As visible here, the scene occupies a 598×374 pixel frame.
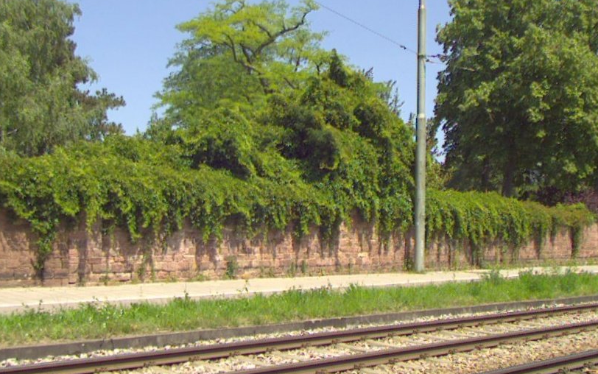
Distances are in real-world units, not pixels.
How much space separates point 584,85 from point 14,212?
96.6ft

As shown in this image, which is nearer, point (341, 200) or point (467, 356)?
point (467, 356)

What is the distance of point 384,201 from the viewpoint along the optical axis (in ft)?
74.9

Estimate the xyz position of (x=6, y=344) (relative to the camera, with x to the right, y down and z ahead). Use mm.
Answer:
(-3337, 1725, 7984)

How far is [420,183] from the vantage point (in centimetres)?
2370

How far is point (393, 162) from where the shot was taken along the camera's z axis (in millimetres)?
22807

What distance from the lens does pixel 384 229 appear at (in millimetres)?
23049

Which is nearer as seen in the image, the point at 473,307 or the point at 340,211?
the point at 473,307

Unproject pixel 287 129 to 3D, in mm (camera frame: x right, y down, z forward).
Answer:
(-374, -1599, 21617)

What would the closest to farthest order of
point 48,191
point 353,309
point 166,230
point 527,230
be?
point 353,309 → point 48,191 → point 166,230 → point 527,230

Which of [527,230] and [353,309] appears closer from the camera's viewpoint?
[353,309]

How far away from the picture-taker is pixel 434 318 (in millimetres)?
13343

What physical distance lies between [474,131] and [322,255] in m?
20.4

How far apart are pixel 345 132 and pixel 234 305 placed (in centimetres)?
1138

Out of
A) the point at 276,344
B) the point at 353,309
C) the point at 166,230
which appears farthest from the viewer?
the point at 166,230

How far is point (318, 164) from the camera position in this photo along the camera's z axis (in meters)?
21.5

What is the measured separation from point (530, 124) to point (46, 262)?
2875 cm

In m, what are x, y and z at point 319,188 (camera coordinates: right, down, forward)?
(0.53, 0.06, 20.70)

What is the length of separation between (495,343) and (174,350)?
4733mm

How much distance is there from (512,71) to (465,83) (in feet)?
10.6

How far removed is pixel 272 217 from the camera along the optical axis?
1915cm

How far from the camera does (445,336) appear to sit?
11519 mm

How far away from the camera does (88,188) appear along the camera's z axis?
1460 cm
